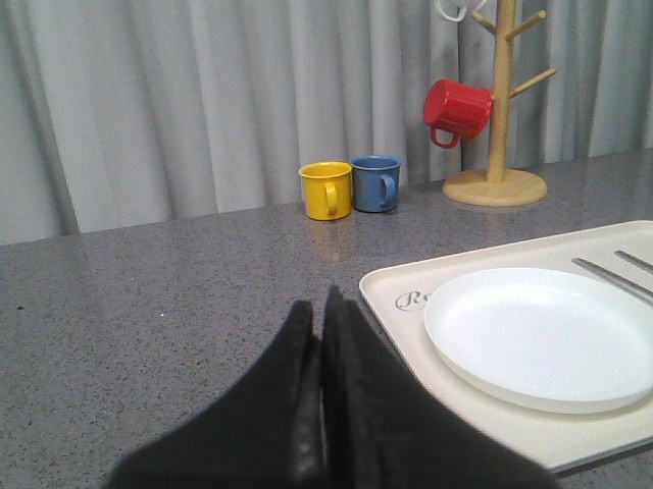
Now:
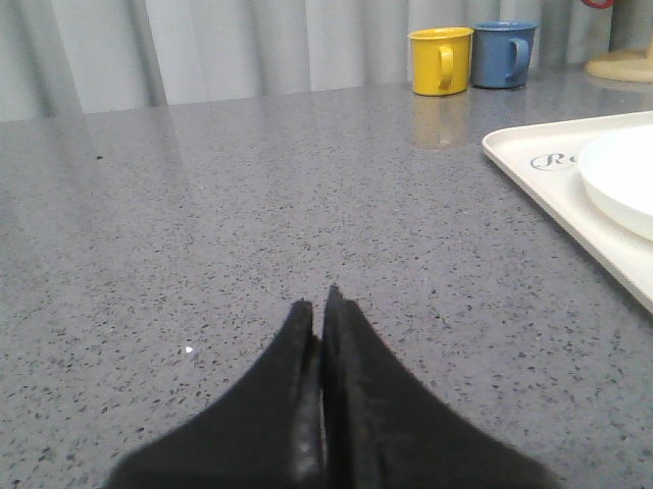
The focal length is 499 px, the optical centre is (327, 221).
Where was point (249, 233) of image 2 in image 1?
[172, 396]
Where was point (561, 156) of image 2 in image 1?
[418, 294]
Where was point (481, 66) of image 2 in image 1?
[360, 195]
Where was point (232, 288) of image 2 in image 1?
hidden
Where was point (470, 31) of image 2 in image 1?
[349, 168]
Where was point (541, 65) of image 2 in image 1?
[409, 182]
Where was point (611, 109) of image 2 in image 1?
[458, 238]
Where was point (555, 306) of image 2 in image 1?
hidden
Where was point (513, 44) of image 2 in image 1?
[383, 180]
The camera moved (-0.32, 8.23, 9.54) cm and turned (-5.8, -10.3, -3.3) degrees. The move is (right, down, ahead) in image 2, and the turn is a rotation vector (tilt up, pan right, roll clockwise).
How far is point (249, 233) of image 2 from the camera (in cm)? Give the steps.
Same point in image 1: (172, 396)
Lens distortion: small
Without the rotation = (172, 396) rotated by (5.8, 10.3, 3.3) degrees = (261, 329)
Shift in y = 329 - 233 = 96 px
Pixels from centre = 329 - 221 = 108 px
Depth = (focal length × move down - pixels from centre × move ahead) / shift = (499 × 8.23 - 108 × 9.54) / 96 = (4106.77 - 1030.32) / 96 = 3076.45 / 96 = 32.0 cm
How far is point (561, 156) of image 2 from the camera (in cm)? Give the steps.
Same point in image 1: (418, 294)
Lens distortion: small
Without the rotation = (418, 294) rotated by (5.8, 10.3, 3.3) degrees = (510, 253)
Shift in y = 253 - 156 = 97 px
Pixels from centre = 253 - 221 = 32 px
Depth = (focal length × move down - pixels from centre × move ahead) / shift = (499 × 8.23 - 32 × 9.54) / 97 = (4106.77 - 305.28) / 97 = 3801.49 / 97 = 39.2 cm
